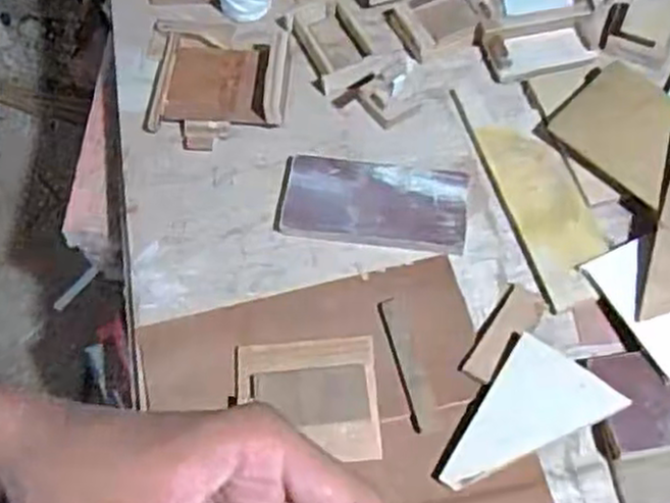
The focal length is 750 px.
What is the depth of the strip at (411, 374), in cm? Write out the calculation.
Edges: (389, 298), (429, 431)
Actual span ≈ 13.4 cm
Apparent span = √((429 − 389)² + (431 − 298)²) = 139 px
Distance from the camera = focal length × actual span / apparent span = 750 × 13.4 / 139 = 72.3 cm
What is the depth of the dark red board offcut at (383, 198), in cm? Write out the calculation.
Edges: (279, 194), (466, 213)
Actual span ≈ 20.1 cm
Apparent span = √((466 − 279)² + (213 − 194)²) = 188 px
Distance from the camera = focal length × actual span / apparent span = 750 × 20.1 / 188 = 80.2 cm
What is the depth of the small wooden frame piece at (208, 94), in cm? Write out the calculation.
Edges: (153, 86), (289, 86)
Actual span ≈ 15.9 cm
Apparent span = 289 − 153 = 136 px
Distance from the camera = focal length × actual span / apparent span = 750 × 15.9 / 136 = 87.7 cm
